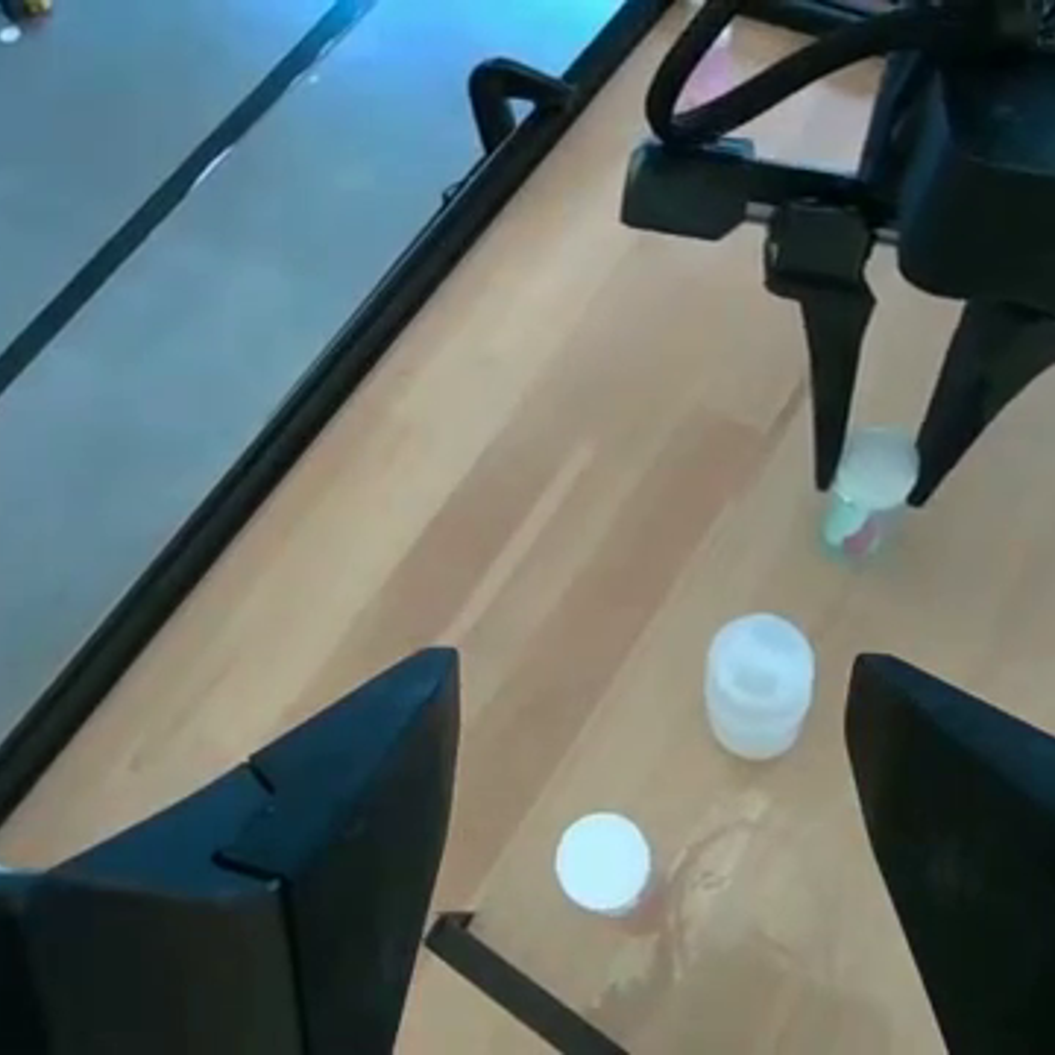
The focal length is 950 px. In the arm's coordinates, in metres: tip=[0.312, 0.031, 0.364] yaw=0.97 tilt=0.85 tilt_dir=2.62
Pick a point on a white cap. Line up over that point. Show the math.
White cap: at (605, 863)
Spot straight below the gripper: (672, 929)
Gap right in the picture ≈ -0.018 m
Gap up in the picture ≈ 0.011 m
Picture right, in the arm's axes = (cos(yaw), sin(yaw)) = (cos(0.97), sin(0.97)) = (0.565, 0.825)
Picture up, in the arm's axes = (-sin(yaw), cos(yaw)) = (-0.825, 0.565)
Move = gap right × picture right + gap up × picture up = -0.018 × (0.565, 0.825) + 0.011 × (-0.825, 0.565) = (-0.019, -0.009) m
Target = tip + move = (0.312, 0.031) + (-0.019, -0.009) = (0.293, 0.022) m
Length of the move = √((-0.019)² + (-0.009)²) = 0.021 m
Lined up to begin with (within 0.02 m)? 0.021 ≥ 0.02, so no
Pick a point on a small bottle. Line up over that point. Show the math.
Small bottle: at (760, 660)
Spot straight below the gripper: (672, 929)
Gap right in the picture ≈ 0.030 m
Gap up in the picture ≈ 0.066 m
Picture right, in the arm's axes = (cos(yaw), sin(yaw)) = (cos(0.97), sin(0.97)) = (0.565, 0.825)
Picture up, in the arm's axes = (-sin(yaw), cos(yaw)) = (-0.825, 0.565)
Move = gap right × picture right + gap up × picture up = 0.030 × (0.565, 0.825) + 0.066 × (-0.825, 0.565) = (-0.038, 0.062) m
Target = tip + move = (0.312, 0.031) + (-0.038, 0.062) = (0.274, 0.093) m
Length of the move = √((-0.038)² + 0.062²) = 0.073 m
Lined up to begin with (within 0.02 m)? 0.073 ≥ 0.02, so no
